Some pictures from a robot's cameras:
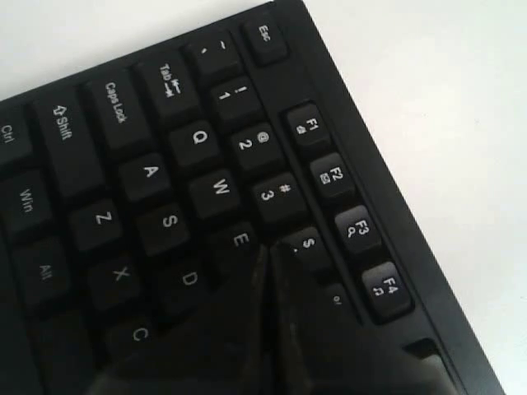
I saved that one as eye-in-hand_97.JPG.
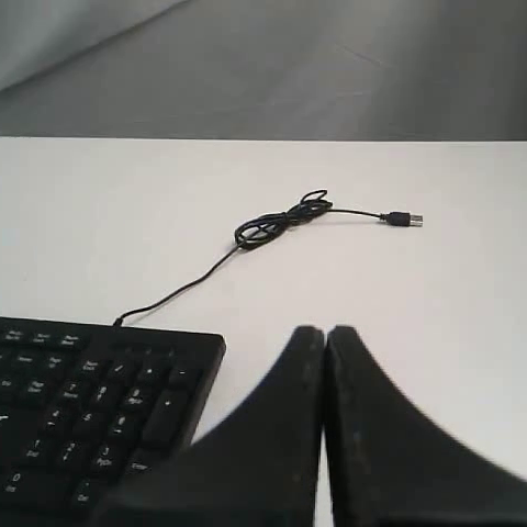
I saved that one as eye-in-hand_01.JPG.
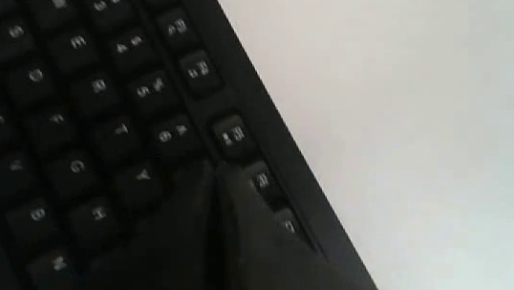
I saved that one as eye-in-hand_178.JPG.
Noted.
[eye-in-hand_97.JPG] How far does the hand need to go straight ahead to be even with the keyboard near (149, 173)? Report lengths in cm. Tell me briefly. The keyboard near (149, 173) is 2.5 cm ahead.
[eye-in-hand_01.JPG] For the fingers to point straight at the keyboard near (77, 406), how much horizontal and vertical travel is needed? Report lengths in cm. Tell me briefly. The move is 13.0 cm left and 11.3 cm down.
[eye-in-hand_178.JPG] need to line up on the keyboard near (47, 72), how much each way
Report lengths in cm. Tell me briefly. 6.0 cm left and 1.9 cm up.
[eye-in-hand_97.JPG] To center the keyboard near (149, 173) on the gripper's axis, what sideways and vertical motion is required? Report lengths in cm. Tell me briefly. It needs 3.8 cm left and 2.9 cm up.
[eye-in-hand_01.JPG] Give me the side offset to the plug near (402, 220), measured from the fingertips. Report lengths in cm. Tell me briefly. Just about 7.8 cm right.
